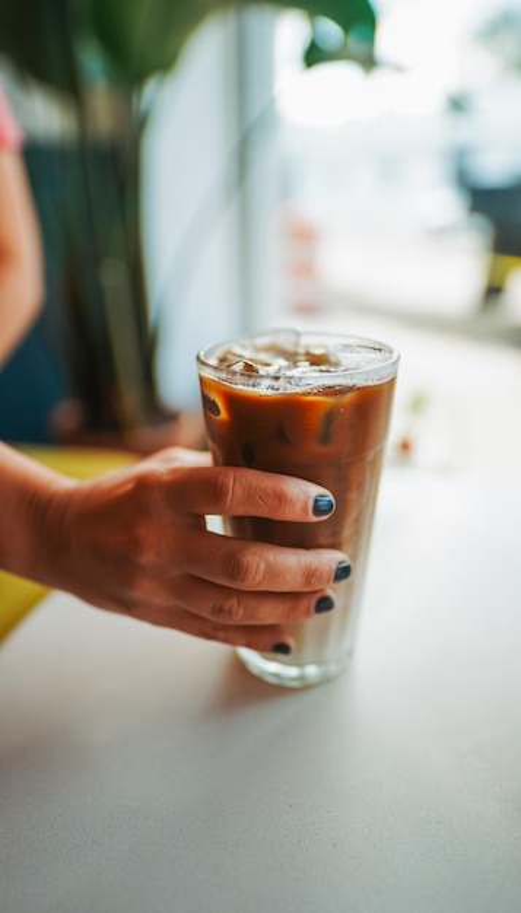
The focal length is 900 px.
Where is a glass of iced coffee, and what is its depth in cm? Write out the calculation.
Pixel: (311, 444)
Opposite edges: (291, 330), (323, 680)
Span in pixels = √((323 − 291)² + (680 − 330)²) = 351 px
Real span ≈ 15.0 cm
Distance = focal length × real span ÷ span in pixels = 900 × 15.0 ÷ 351 = 38.5 cm
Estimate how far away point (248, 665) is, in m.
0.426
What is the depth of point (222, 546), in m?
0.375
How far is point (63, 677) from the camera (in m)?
0.421
